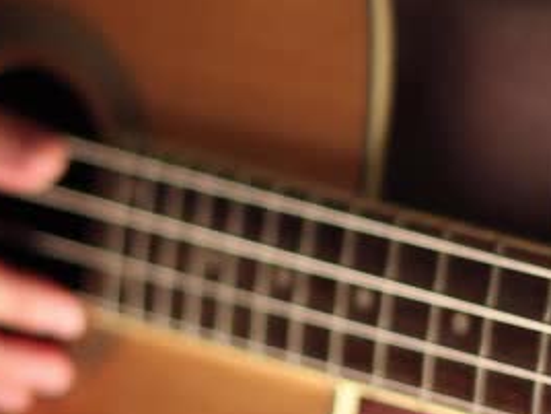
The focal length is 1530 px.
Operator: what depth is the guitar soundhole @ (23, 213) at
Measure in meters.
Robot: Around 0.569 m.
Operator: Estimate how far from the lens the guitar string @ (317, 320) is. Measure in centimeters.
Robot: The guitar string @ (317, 320) sits about 51.7 cm away.
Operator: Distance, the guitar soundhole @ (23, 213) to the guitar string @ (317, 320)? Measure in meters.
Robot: Close to 0.124 m.
